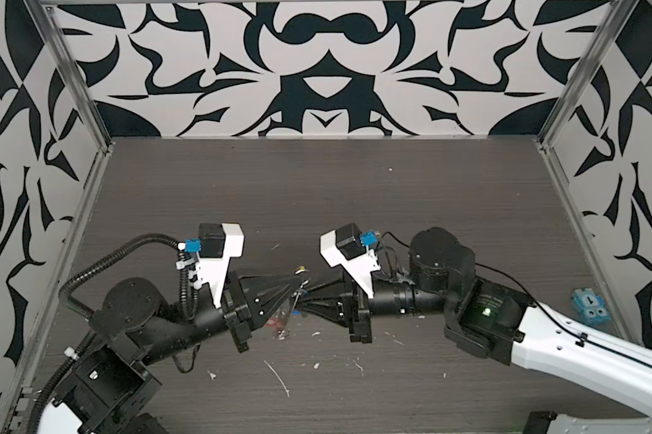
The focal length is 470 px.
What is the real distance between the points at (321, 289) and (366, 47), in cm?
66.1
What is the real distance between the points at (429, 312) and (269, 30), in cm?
72.0
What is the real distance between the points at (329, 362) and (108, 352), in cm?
45.4
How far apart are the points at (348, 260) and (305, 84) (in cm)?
68.9
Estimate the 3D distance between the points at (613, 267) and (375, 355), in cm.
58.8
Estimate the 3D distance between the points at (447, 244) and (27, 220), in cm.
84.3
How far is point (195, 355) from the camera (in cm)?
60.4
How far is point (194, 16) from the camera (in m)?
0.988
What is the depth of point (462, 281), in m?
0.511
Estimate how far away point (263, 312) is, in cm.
56.6
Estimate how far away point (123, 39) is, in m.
1.045
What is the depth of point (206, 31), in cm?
103.7
